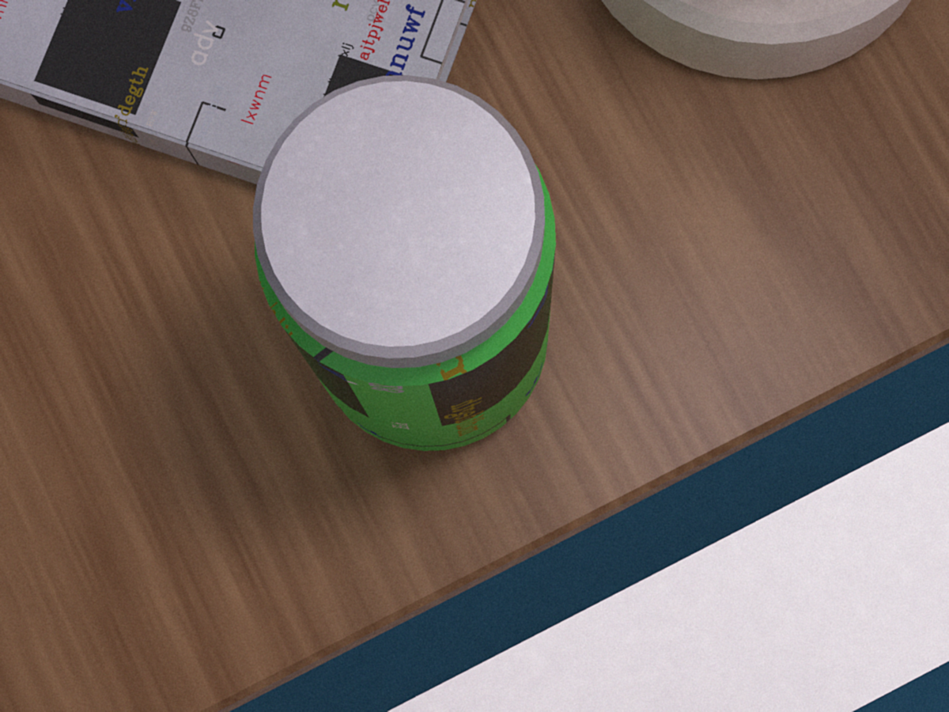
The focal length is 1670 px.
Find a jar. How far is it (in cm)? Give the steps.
Position in the image: (410, 258)
Opposite edges: (256, 263), (553, 263)
Span in the image = 553 − 256 = 297 px
Actual span ≈ 6.3 cm
Depth = focal length × actual span / span in the image = 1670 × 6.3 / 297 = 35.4 cm
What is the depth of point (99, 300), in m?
0.469
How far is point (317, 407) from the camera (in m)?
0.462
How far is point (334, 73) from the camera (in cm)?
46.0
